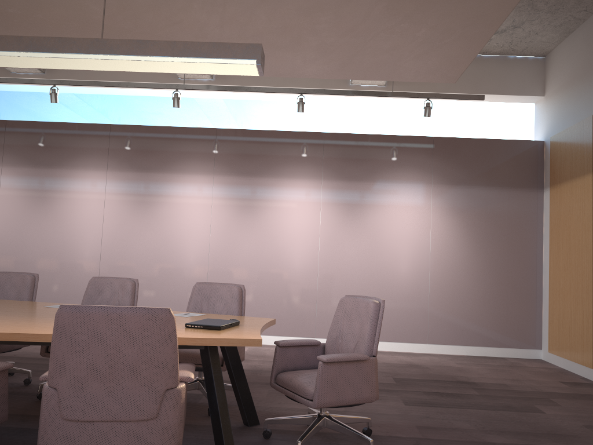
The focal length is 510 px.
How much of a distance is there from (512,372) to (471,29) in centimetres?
395

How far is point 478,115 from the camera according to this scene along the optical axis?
7651 millimetres

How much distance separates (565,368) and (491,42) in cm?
436

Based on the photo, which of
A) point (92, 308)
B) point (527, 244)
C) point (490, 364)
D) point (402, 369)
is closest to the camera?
point (92, 308)

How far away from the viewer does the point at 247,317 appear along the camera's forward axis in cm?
370

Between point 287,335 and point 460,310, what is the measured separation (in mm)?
2426

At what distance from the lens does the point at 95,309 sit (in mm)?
2084

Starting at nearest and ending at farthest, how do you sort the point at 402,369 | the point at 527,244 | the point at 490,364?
the point at 402,369 → the point at 490,364 → the point at 527,244

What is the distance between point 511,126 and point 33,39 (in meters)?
6.53

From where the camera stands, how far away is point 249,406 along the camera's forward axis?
360cm

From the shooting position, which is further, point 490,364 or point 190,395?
point 490,364

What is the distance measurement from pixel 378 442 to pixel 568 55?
18.8ft

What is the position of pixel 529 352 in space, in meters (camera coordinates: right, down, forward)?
(3.20, 1.78, 7.05)

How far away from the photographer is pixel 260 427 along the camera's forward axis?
3.61m

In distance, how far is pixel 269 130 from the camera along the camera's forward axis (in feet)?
25.4

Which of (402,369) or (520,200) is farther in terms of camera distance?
(520,200)

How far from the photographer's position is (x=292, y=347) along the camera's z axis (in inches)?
140

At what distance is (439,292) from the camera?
714 cm

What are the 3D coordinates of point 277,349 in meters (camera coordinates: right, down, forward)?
(-0.13, 0.87, 3.50)

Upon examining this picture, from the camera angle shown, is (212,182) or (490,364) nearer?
(490,364)

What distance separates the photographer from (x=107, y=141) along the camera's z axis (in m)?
7.46

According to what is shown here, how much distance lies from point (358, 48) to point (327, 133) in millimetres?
2795

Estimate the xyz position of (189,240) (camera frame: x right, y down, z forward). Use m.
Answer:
(-1.53, 0.25, 7.31)
